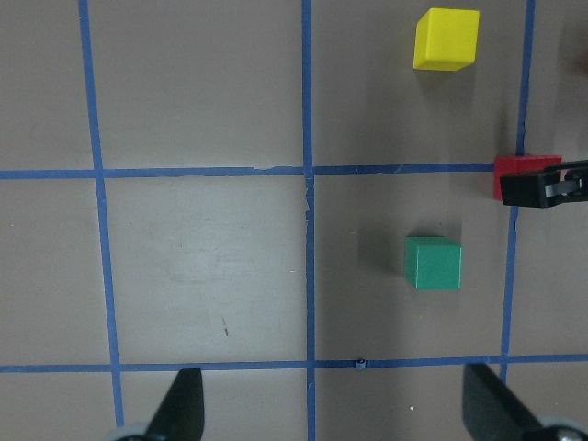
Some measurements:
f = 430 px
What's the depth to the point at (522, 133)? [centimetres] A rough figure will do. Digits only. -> 48
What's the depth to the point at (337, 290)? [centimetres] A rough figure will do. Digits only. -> 51
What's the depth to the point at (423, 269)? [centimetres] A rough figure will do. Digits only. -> 46
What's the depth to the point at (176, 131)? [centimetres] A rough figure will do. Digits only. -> 48
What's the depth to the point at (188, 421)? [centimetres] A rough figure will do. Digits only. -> 13
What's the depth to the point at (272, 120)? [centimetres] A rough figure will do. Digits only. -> 48
